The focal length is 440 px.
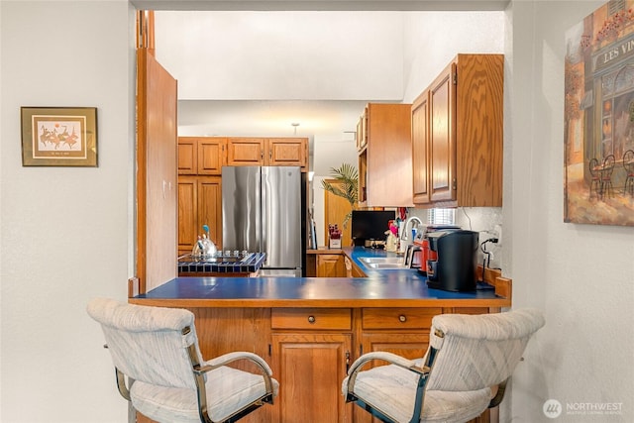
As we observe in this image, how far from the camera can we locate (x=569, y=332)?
5.39 ft

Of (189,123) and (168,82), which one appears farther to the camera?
(189,123)

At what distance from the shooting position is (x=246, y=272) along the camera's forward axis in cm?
335

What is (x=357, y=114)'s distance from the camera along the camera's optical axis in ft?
17.0

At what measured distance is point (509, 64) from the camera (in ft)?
6.59

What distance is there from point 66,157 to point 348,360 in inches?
64.1

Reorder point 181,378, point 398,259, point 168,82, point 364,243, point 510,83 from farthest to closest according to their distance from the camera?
1. point 364,243
2. point 398,259
3. point 168,82
4. point 510,83
5. point 181,378

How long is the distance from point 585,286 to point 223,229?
4.29 m

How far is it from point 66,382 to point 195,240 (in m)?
3.53

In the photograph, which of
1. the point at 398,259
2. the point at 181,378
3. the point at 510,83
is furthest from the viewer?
the point at 398,259

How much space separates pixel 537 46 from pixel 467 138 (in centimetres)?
48

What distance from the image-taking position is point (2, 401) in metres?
2.07

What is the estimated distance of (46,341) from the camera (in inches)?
81.6

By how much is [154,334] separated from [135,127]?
1.17m

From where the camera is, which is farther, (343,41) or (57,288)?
(343,41)

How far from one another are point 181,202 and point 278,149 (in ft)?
4.68

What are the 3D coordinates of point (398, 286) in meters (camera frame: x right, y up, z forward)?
(0.43, -0.40, 2.31)

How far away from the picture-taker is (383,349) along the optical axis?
2.01 m

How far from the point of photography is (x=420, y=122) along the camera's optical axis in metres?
2.76

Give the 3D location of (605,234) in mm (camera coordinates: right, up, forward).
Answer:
(945, -75, 1428)

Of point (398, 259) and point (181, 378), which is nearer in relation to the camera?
point (181, 378)

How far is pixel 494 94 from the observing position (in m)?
2.10

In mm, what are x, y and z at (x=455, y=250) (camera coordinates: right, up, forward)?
(698, -195, 2203)
